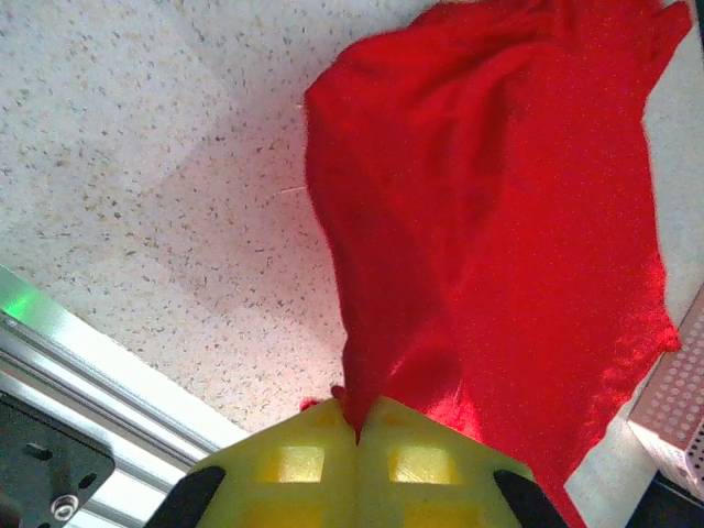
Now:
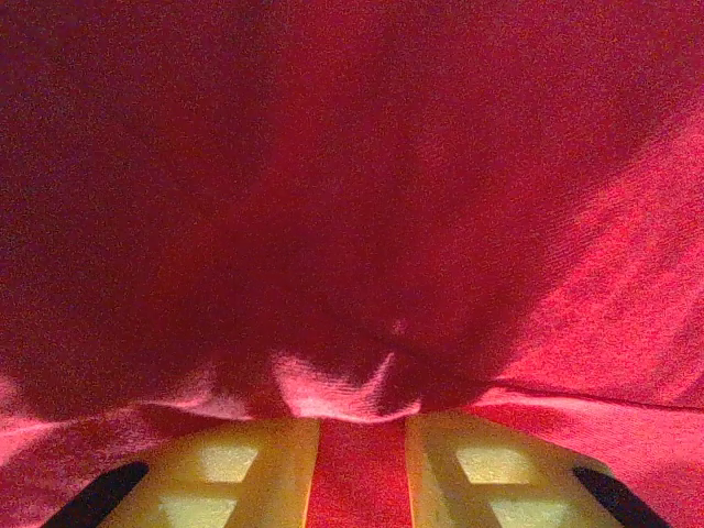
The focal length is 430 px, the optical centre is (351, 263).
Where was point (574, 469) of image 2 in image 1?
on the gripper
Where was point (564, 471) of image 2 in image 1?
on the gripper
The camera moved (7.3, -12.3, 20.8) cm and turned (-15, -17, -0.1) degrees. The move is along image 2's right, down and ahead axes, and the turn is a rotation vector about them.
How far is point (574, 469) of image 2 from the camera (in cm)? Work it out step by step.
Same point in image 1: it moves with the camera, so can't triangulate
Depth ≈ 6.3 cm
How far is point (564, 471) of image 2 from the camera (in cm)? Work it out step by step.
Same point in image 1: it moves with the camera, so can't triangulate
Depth ≈ 6.2 cm
